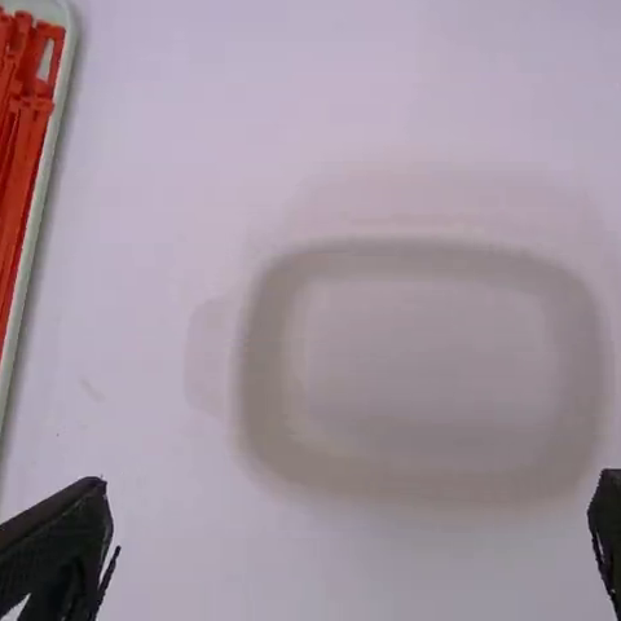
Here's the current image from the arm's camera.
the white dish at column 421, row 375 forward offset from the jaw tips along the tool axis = 17.7 cm
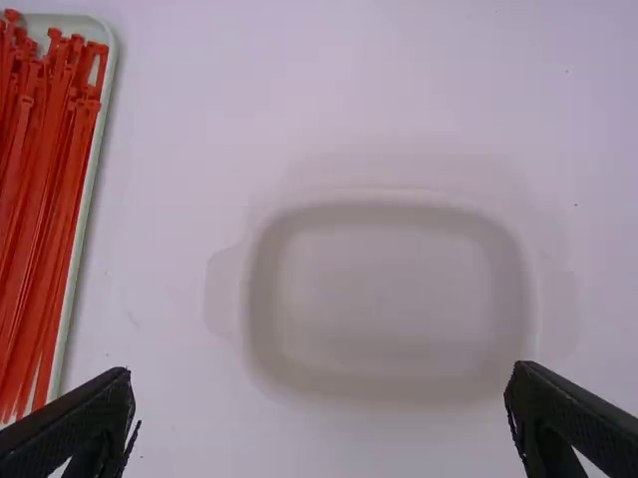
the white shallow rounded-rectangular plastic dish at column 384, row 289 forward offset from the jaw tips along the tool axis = 17.8 cm
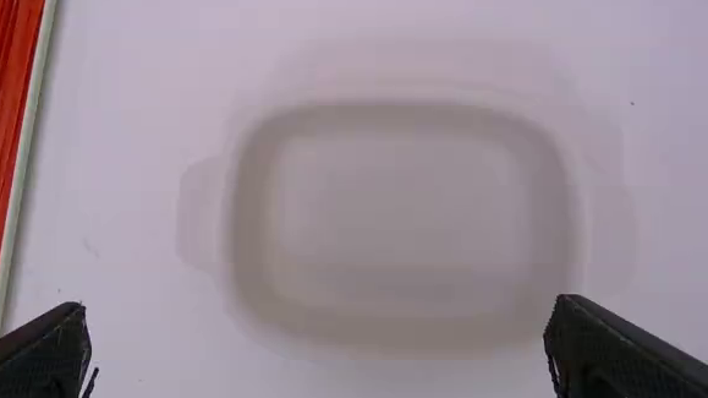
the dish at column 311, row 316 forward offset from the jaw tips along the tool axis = 14.7 cm
